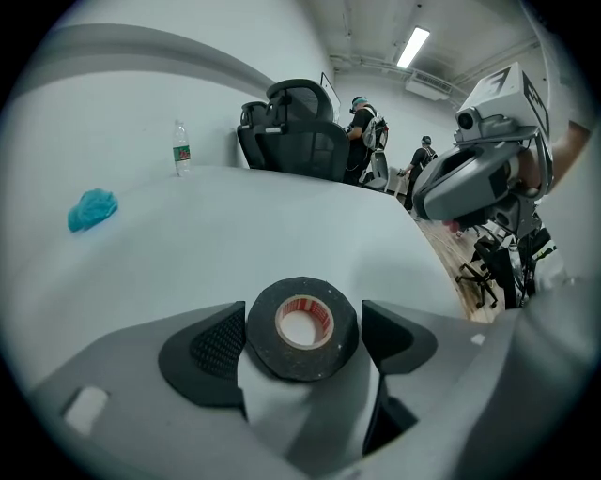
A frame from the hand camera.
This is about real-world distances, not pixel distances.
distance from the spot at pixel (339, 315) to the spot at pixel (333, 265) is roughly 6.5 centimeters
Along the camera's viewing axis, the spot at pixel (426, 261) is 17.2 centimeters out.
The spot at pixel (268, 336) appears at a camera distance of 7.5 centimeters.
